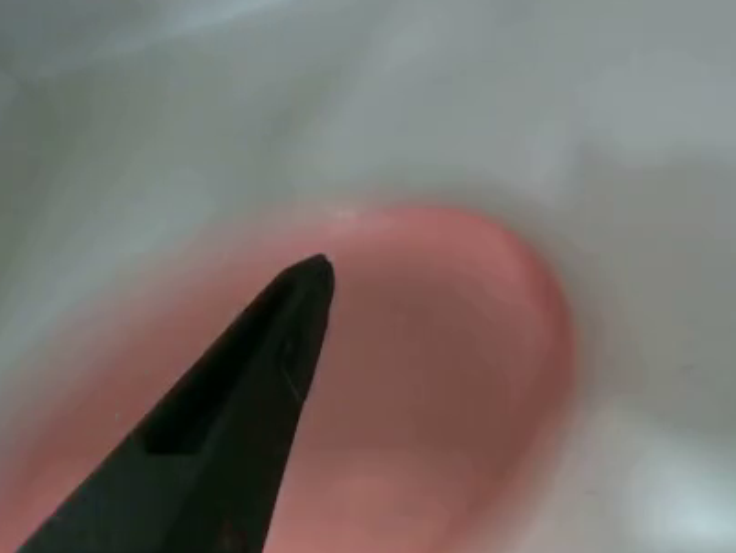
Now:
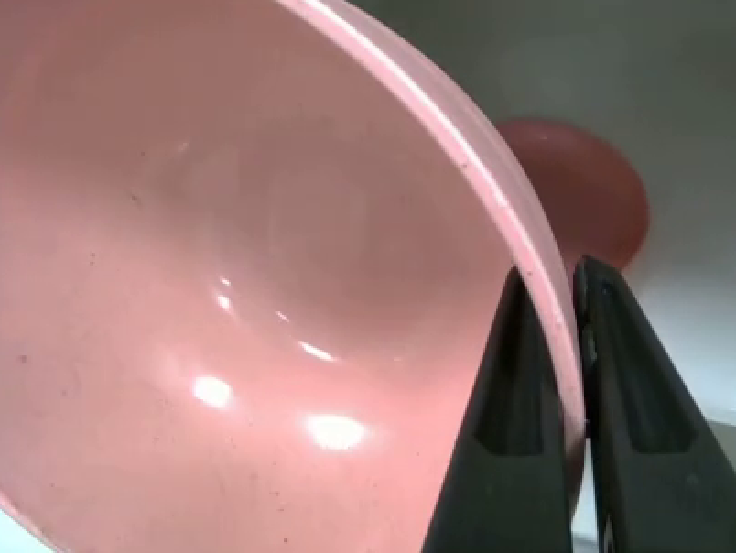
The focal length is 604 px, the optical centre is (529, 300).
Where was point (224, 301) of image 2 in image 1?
out of view
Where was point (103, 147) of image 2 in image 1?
out of view
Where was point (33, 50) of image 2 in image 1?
out of view
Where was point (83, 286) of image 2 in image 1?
out of view
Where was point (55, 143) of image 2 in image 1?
out of view
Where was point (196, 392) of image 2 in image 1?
out of view
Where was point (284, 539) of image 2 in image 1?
out of view
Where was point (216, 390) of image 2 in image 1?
out of view
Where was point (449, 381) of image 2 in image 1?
out of view
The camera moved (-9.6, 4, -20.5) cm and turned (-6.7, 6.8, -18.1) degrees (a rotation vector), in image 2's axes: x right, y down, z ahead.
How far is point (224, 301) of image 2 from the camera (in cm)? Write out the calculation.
Match in image 1: out of view, so can't triangulate
Depth: about 15.5 cm
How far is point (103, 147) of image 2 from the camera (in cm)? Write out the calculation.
Match in image 1: out of view, so can't triangulate
Depth: about 13.1 cm
